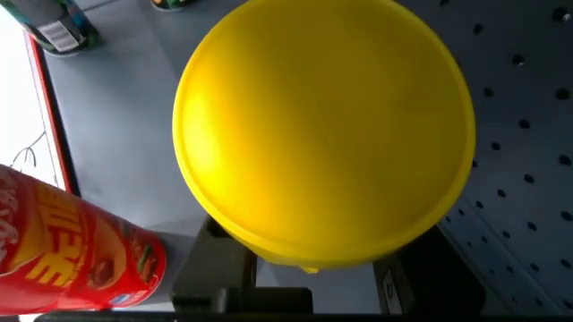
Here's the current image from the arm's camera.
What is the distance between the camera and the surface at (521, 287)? 22.1 centimetres
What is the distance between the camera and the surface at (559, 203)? 17.0 centimetres
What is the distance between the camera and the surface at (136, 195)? 28.4 centimetres
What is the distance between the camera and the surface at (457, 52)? 18.3 centimetres
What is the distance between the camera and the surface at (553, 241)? 18.3 centimetres
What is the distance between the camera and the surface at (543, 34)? 13.9 centimetres
